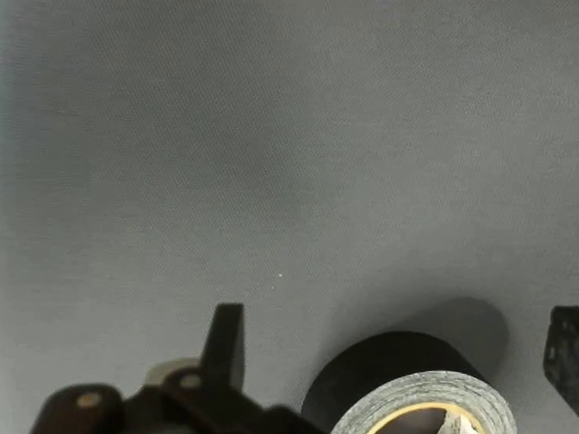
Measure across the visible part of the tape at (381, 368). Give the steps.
Physical span ≈ 10.7 cm
Edge pixels: (305, 397), (492, 388)
Span in the image = √((492 − 305)² + (397 − 388)²) = 187 px
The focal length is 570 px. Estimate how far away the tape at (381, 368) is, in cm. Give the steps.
Depth = focal length × physical span ÷ span in the image = 570 × 10.7 ÷ 187 = 32.6 cm
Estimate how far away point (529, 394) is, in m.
0.379
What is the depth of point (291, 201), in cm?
30.6
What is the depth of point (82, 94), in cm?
27.3
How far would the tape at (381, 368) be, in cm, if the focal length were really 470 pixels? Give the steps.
Depth = focal length × physical span ÷ span in the image = 470 × 10.7 ÷ 187 = 26.9 cm
